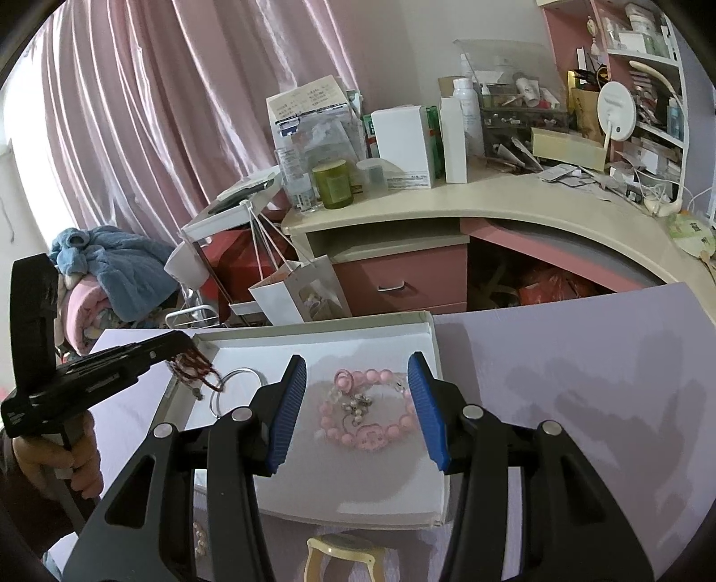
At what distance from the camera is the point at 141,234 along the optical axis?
0.999 metres

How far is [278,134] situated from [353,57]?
1.054 feet

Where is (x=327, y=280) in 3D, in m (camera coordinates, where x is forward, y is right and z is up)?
(0.618, -0.066, 0.025)

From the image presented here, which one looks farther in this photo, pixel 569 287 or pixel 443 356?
pixel 569 287

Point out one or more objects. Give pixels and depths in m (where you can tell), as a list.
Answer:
- shallow white tray (313, 329): 0.288 m
- thin silver bangle (241, 369)
- cluttered desk (492, 202): 0.477 m
- pink bead bracelet (374, 441)
- dark red bead bracelet (194, 374)
- white paper bag (300, 292): 0.587 m

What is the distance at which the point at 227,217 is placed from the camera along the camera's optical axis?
529mm

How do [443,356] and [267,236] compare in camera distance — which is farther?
[267,236]

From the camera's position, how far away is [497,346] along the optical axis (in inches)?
9.22

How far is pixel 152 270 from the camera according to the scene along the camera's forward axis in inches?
35.29

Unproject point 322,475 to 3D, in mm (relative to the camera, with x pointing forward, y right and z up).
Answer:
(184, -27, -147)

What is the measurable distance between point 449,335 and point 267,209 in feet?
1.632

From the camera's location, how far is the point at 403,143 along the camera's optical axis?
0.520 meters

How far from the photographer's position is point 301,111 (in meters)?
0.573

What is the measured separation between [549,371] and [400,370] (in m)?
0.140

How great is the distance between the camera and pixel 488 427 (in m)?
0.067

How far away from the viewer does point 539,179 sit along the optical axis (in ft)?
1.684

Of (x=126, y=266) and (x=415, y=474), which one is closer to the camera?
(x=415, y=474)

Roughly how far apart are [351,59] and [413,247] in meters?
0.566
